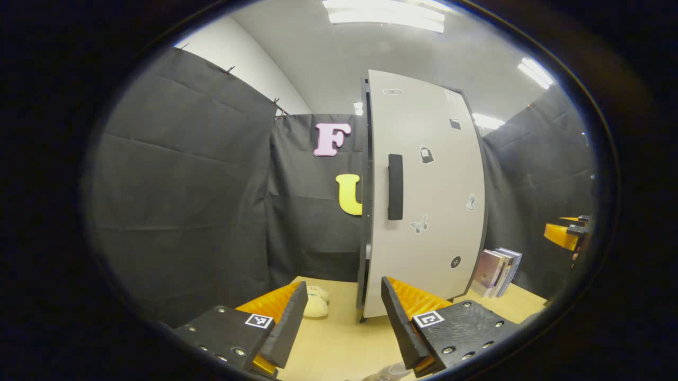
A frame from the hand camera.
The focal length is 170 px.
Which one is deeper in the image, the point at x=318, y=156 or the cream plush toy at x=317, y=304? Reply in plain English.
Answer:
I'd go with the point at x=318, y=156.
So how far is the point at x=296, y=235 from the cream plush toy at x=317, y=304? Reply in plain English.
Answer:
Best guess: 69.7cm.
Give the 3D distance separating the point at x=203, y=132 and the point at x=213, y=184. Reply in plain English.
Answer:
Estimated: 35.2cm.
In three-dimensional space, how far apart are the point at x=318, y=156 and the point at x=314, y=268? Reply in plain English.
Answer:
Around 98.6cm, point to point.
